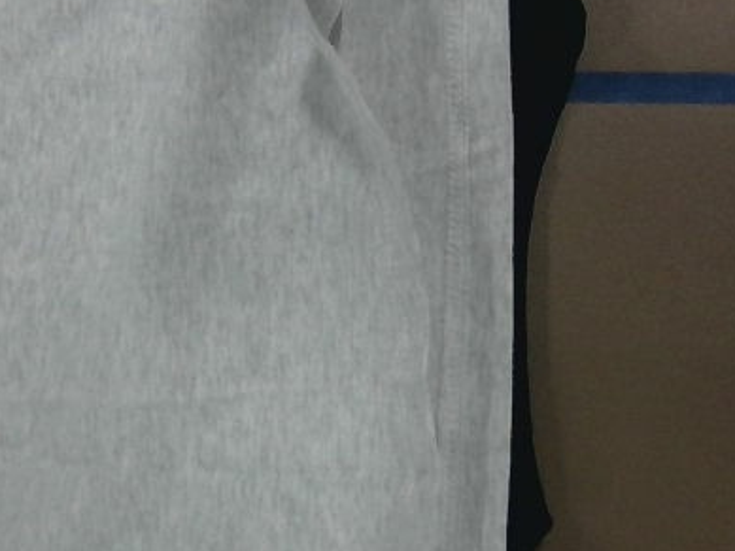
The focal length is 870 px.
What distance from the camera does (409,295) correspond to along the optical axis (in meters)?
0.276

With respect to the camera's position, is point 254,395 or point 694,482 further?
point 254,395

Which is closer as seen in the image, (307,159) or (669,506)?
(669,506)

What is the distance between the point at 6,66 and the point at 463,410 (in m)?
0.205

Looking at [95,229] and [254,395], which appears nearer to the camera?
[254,395]

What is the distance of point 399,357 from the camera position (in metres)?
0.277

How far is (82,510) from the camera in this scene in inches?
11.86

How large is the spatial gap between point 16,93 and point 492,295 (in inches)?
7.36

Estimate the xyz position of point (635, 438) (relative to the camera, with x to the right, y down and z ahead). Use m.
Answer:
(0.081, 0.049, 0.264)

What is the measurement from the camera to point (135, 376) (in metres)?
0.292

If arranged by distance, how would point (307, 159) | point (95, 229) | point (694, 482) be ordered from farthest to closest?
1. point (95, 229)
2. point (307, 159)
3. point (694, 482)

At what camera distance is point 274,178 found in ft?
0.936

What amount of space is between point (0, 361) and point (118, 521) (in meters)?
0.071

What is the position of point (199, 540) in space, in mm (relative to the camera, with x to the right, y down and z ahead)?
(-55, 86, 290)

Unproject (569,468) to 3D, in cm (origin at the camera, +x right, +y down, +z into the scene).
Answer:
(6.2, 5.9, 26.9)

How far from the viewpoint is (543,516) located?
26.4cm

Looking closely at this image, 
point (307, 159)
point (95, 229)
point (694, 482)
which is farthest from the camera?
point (95, 229)

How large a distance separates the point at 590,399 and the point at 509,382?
2.6 centimetres

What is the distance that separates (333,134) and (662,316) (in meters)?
0.117

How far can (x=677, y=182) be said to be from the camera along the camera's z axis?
26.5 cm

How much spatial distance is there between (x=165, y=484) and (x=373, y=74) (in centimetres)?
15.1

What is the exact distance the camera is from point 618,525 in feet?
0.868

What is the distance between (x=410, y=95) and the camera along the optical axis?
27.8 cm
